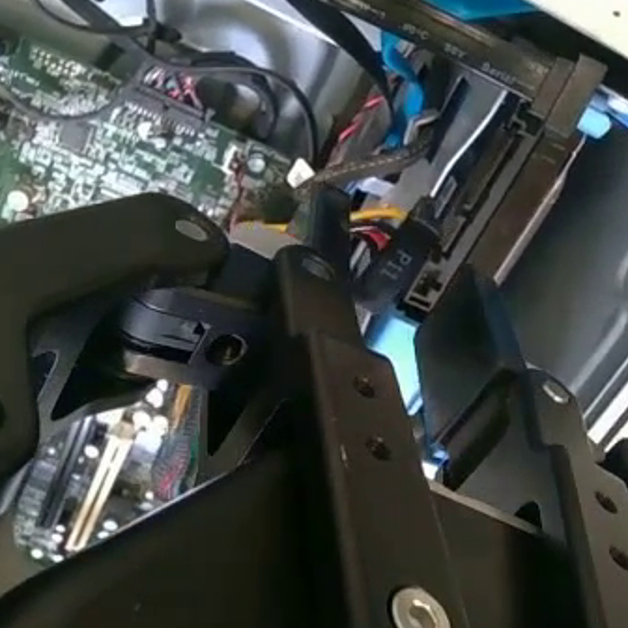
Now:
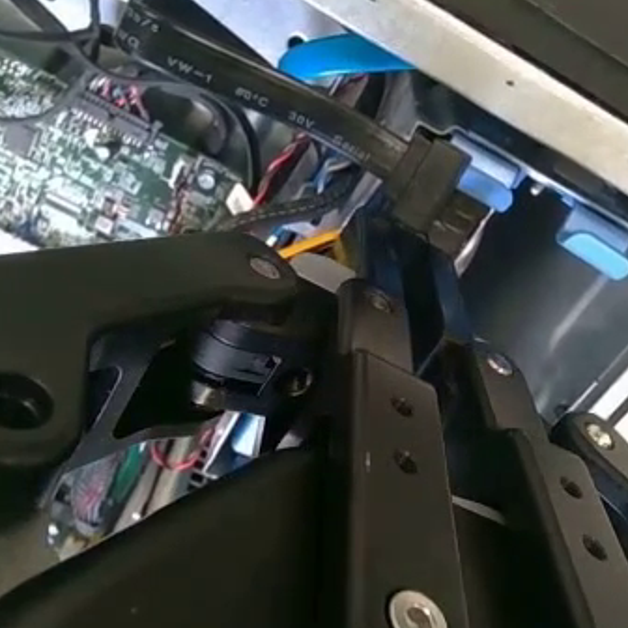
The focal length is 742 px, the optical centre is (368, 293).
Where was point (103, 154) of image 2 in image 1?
[158, 145]
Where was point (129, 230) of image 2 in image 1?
hidden
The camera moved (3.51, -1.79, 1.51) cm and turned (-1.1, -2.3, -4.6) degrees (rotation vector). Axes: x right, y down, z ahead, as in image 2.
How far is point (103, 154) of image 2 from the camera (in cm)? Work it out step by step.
Match in image 1: (158, 145)
Lens distortion: small
Without the rotation = (158, 145) rotated by (1.1, 2.3, 4.6) degrees = (202, 117)
Shift in x = 202 − 103 = 99 px
Pixels from centre = 202 − 368 = -166 px
Depth = (focal length × move right − pixels from centre × move ahead) ÷ shift = (742 × 3.51 − (-166) × 1.51) ÷ 99 = (2604.42 − (-250.66)) ÷ 99 = 2855.08 ÷ 99 = 28.8 cm
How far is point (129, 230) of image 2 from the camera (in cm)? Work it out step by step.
Match in image 1: hidden, so can't triangulate
Estimated depth ≈ 30.9 cm
